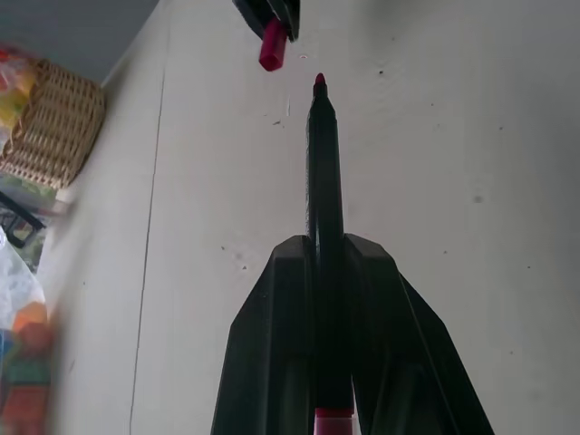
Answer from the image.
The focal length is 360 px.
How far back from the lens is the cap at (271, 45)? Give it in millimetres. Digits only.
175

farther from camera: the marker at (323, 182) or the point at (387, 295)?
marker at (323, 182)

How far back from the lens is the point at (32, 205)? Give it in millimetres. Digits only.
435

